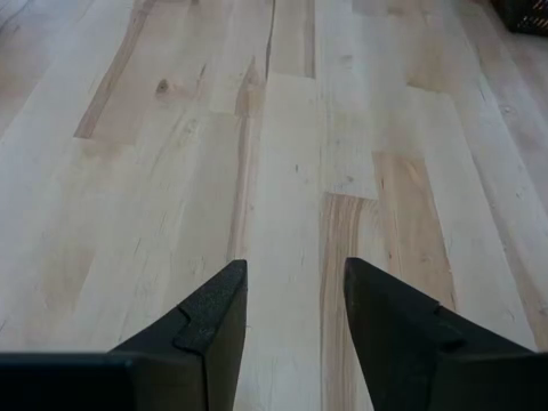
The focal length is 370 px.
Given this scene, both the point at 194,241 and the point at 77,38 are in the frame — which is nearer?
the point at 194,241

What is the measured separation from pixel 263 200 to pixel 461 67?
0.913 ft

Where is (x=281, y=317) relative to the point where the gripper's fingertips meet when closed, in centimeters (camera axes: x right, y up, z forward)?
(-0.3, -4.1, 9.2)

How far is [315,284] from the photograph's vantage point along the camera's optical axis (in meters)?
0.217

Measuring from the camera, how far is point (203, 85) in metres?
0.303

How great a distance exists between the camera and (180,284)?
0.667 feet

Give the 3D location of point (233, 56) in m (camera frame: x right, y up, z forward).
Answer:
(-0.037, 0.134, 0.333)

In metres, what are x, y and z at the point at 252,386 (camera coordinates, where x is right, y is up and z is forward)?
(-0.011, -0.089, 0.180)

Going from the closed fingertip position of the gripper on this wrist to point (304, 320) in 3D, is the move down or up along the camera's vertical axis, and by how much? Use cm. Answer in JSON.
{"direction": "down", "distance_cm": 4.3}

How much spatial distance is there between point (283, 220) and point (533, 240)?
7.09 inches

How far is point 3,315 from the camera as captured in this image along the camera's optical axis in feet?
0.587

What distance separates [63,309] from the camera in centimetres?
18.5

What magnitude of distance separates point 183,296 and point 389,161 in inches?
7.20

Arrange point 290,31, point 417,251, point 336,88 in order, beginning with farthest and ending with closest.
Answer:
point 290,31
point 336,88
point 417,251

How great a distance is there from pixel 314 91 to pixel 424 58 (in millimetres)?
143

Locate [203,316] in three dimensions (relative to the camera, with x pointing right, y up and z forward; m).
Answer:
(-0.013, -0.021, 0.070)

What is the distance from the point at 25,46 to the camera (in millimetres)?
297

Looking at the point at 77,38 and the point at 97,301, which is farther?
the point at 77,38

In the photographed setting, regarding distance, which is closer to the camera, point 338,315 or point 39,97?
point 338,315

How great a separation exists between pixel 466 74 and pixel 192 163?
0.975 feet

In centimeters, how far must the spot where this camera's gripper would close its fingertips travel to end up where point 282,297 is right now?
10.5

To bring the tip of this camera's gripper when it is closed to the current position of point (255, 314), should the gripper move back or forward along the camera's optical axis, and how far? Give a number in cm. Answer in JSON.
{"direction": "forward", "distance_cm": 9.1}

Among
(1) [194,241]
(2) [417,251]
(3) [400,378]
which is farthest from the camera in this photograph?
(2) [417,251]

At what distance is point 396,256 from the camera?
23.8 centimetres

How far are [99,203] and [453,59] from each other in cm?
37.0

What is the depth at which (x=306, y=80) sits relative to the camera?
0.329 m

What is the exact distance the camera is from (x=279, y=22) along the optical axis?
0.378m
